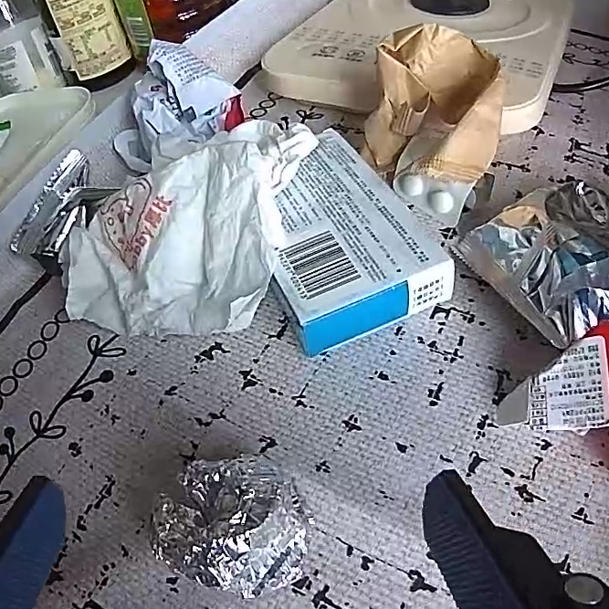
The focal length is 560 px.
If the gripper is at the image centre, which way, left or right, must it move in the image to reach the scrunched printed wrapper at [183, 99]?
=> left
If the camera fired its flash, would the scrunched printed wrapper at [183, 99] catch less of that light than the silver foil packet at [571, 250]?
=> yes
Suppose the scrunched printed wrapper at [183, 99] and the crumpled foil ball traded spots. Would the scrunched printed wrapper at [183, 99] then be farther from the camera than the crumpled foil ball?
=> no
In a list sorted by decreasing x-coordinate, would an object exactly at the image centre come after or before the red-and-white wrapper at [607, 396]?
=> after
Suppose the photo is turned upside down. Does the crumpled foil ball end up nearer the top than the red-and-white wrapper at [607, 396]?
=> yes
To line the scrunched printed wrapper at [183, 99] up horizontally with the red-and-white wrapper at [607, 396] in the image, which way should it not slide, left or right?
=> left
